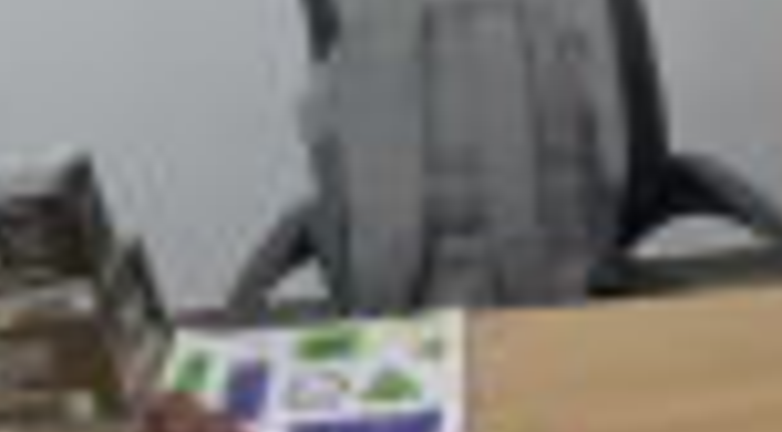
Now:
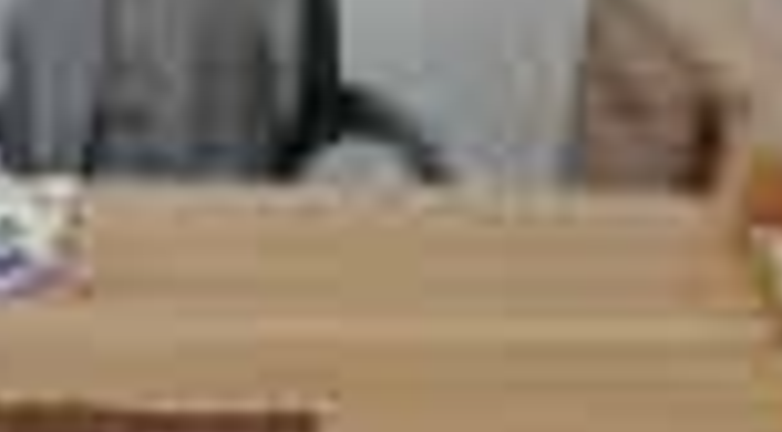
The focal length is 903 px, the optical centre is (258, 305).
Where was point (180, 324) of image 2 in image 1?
out of view
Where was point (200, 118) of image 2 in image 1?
[542, 212]
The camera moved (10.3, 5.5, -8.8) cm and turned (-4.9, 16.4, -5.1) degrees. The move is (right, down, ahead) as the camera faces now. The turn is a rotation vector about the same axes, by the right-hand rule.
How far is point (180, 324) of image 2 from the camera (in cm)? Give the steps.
Match in image 1: out of view, so can't triangulate
Depth by eye ≈ 54.8 cm
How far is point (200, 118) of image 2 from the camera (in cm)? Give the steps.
Match in image 1: (542, 212)
Lens distortion: too large to triangulate
Depth by eye ≈ 101.7 cm
